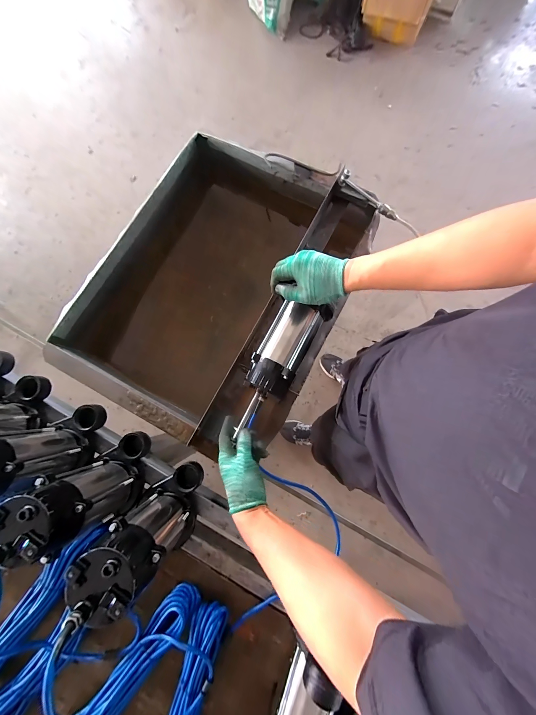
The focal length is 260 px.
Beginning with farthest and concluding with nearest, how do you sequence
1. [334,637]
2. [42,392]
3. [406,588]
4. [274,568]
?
[406,588] > [42,392] > [274,568] > [334,637]

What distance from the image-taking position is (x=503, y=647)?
165mm

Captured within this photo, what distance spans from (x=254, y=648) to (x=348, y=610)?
1.198 feet

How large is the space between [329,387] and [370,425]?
1054 millimetres

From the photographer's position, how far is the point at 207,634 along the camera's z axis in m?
0.47

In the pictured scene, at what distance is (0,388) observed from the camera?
60.1cm

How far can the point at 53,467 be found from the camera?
1.659 feet

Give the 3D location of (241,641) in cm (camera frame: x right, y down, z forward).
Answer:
(-5.1, 54.9, 50.6)

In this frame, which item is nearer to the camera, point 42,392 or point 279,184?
point 42,392

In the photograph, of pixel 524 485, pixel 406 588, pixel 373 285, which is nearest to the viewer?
pixel 524 485

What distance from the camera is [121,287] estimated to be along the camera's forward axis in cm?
77.7

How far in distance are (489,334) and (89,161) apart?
2460mm

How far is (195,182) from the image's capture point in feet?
2.53

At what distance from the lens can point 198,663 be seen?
477 millimetres

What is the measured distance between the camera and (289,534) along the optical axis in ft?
1.24

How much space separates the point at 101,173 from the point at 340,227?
1.86m

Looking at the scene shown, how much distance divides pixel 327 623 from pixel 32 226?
2394 mm

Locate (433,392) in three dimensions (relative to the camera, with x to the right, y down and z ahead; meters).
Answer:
(0.174, 0.037, 0.275)

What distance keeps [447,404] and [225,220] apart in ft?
2.37

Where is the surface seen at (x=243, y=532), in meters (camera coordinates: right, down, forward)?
(-0.038, 0.268, 0.400)

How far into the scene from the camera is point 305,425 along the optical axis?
1.29 m

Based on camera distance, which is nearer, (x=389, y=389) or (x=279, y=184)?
(x=389, y=389)

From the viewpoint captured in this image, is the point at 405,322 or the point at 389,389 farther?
the point at 405,322
